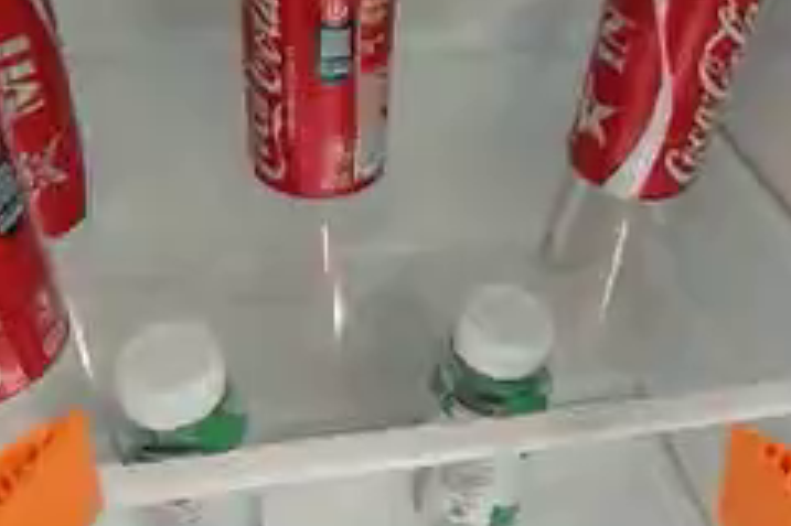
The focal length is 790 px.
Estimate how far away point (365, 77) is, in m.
0.286
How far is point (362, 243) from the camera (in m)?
0.532
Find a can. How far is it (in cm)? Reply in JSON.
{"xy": [316, 47], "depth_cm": 27.2}
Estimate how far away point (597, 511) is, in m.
0.425
